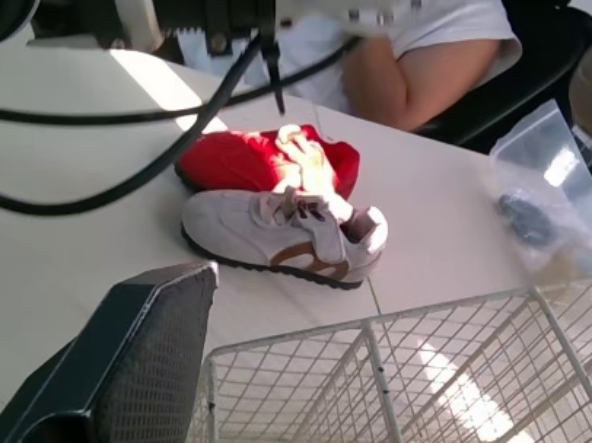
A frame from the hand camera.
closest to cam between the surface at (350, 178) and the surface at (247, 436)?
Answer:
the surface at (247, 436)
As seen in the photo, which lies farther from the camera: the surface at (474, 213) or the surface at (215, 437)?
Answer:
the surface at (474, 213)
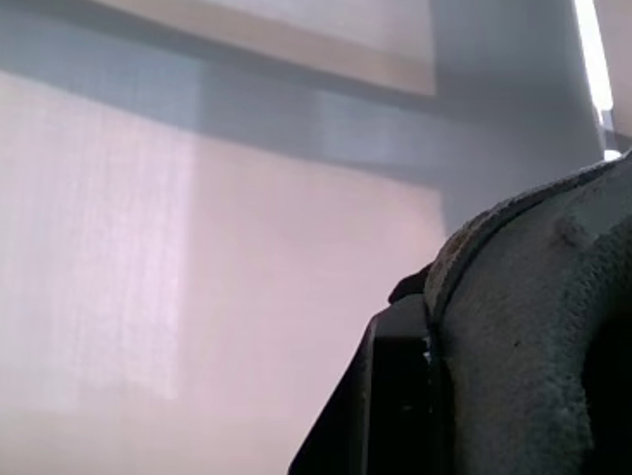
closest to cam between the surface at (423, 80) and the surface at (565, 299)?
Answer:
the surface at (565, 299)
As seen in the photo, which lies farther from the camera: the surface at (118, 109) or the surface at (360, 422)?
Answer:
the surface at (118, 109)
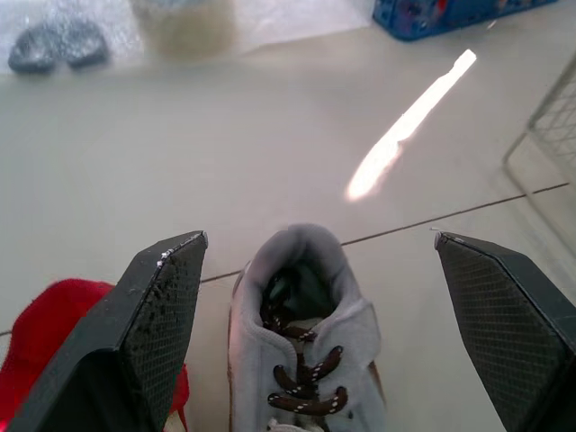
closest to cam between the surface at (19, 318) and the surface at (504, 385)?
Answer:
the surface at (504, 385)
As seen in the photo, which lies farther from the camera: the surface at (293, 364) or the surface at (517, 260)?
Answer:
the surface at (293, 364)
